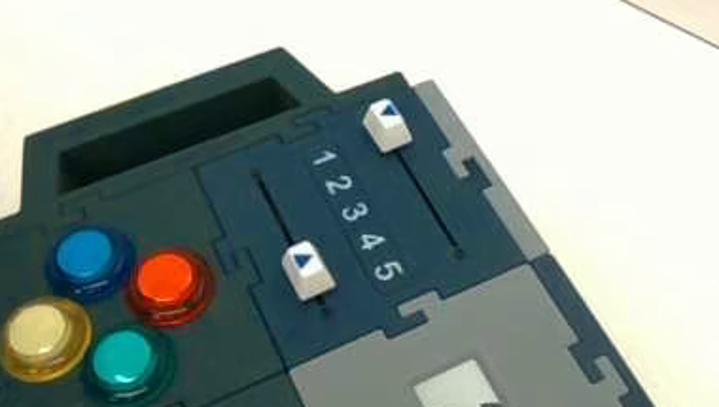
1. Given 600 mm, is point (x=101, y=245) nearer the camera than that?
yes
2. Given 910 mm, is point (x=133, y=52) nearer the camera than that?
yes
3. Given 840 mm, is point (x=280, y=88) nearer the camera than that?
yes
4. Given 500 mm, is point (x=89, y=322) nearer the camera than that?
yes
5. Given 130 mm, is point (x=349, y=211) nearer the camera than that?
no
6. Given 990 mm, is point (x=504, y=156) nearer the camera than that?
yes
